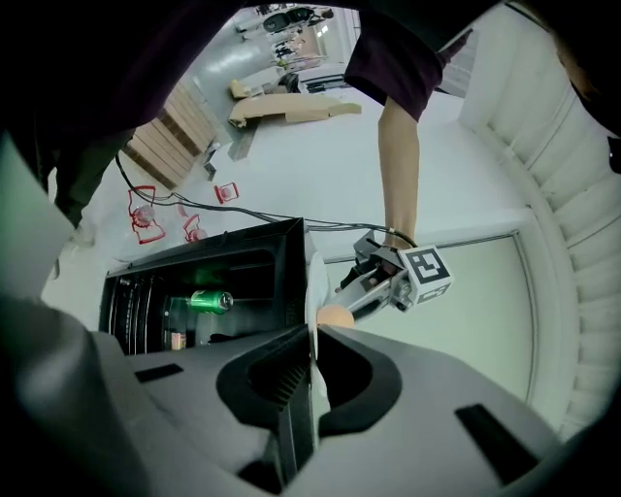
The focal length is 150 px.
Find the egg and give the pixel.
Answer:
(335,316)

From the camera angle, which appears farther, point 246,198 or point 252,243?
point 246,198

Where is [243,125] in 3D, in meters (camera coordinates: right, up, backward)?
(-0.719, 1.266, -1.155)

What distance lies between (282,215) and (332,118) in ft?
3.676

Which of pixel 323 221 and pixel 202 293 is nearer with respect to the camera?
pixel 202 293

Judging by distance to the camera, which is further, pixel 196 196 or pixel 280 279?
pixel 196 196

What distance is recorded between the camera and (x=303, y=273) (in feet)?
0.515

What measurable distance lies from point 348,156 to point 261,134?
40.04 inches

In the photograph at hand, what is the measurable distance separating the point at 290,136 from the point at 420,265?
142.5cm

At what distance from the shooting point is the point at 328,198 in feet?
2.602

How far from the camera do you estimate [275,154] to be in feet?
3.436

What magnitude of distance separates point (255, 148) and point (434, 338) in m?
1.917

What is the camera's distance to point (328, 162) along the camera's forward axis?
0.895 metres

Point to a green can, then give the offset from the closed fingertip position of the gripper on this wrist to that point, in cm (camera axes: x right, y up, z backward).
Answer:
(209, 300), offset (-26.3, -8.0, -21.6)

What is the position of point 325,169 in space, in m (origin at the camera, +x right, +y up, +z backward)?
(0.079, 0.516, -0.878)

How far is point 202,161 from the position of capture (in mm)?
1063

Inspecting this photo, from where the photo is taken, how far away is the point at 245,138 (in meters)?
1.283

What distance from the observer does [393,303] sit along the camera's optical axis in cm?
22.0

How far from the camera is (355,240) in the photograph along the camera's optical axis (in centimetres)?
64.3
